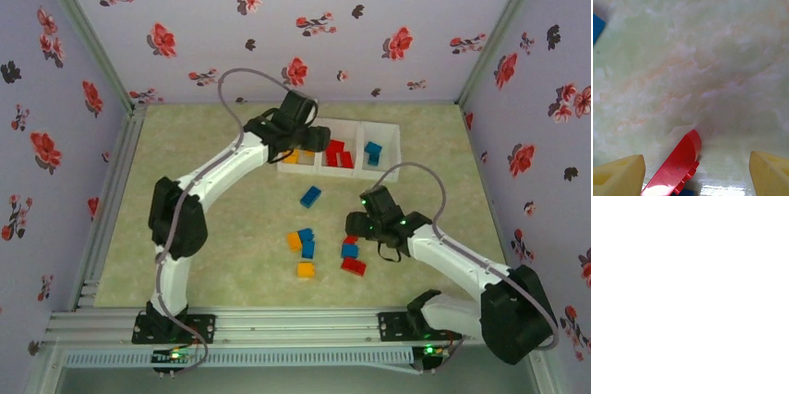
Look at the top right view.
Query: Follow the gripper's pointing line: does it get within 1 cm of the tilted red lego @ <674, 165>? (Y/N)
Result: N
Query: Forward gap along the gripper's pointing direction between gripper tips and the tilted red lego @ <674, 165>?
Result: 2 cm
